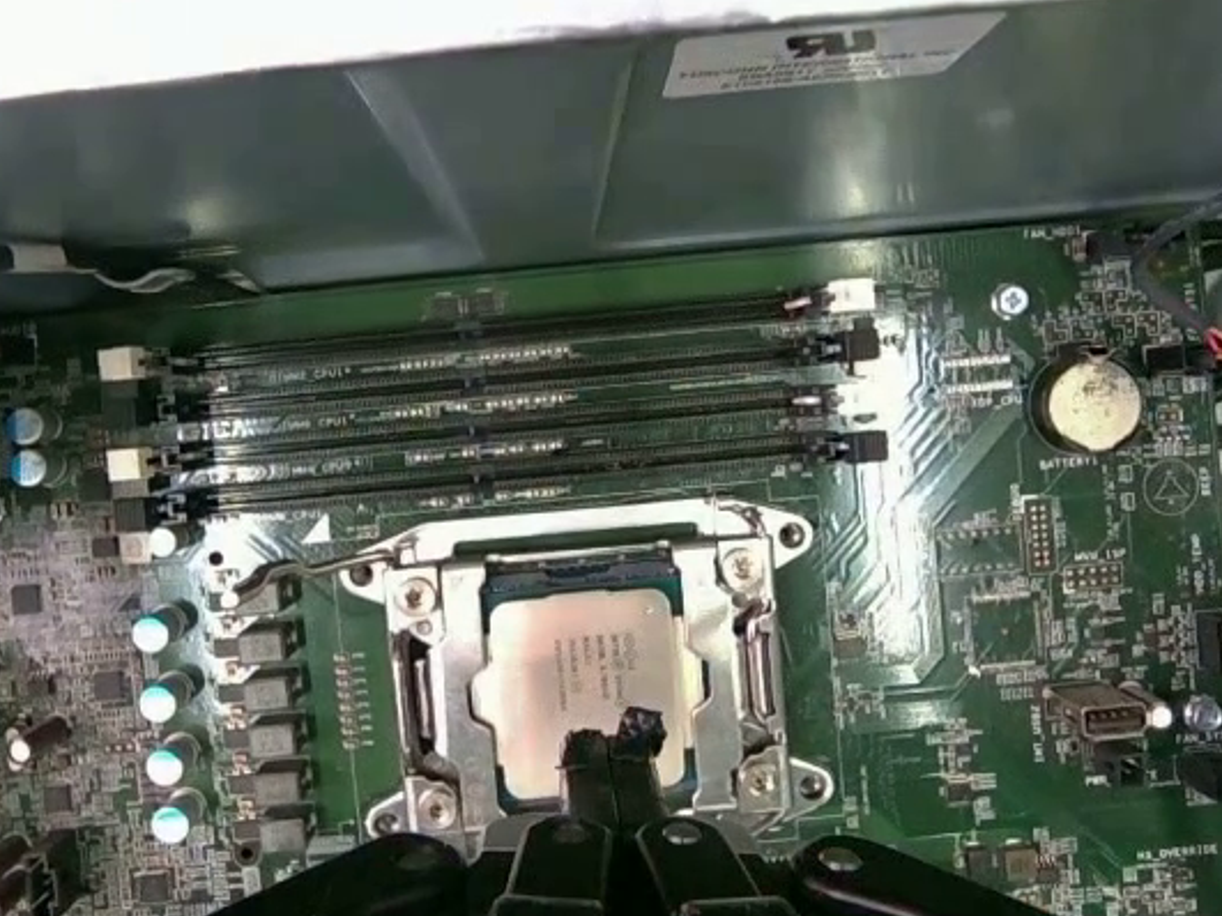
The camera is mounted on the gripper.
Query: Please give distance of the motherboard @ x=921, y=613 from the coin battery @ x=1082, y=394.
(A) 0.059 meters (B) 0.243 meters (C) 0.119 meters (D) 0.029 meters
Result: (A)
Query: What is the distance between the camera and the cpu @ x=578, y=654?
(A) 0.194 meters (B) 0.309 meters
Result: (A)
Query: Teleop here, how wide is the coin battery @ x=1082, y=394 so I can set the jaws?
(A) 0.024 meters (B) 0.034 meters
Result: (A)
Query: Depth of the coin battery @ x=1082, y=394 from the viewer?
(A) 0.195 meters (B) 0.298 meters
Result: (A)
